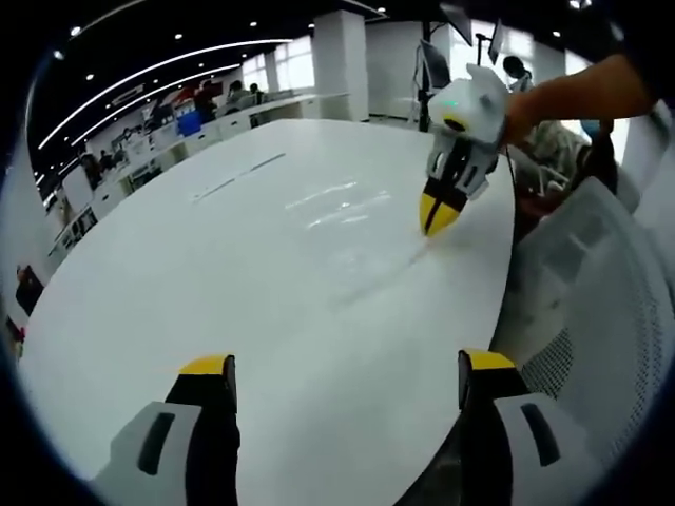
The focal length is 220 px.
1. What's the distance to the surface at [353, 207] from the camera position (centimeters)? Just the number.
34.3
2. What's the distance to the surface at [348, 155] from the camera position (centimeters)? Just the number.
51.8
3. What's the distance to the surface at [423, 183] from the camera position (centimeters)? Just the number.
39.2
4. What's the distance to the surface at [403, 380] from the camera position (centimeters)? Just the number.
16.1
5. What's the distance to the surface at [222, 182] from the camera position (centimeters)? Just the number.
48.4
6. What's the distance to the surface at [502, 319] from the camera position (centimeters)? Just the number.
19.2
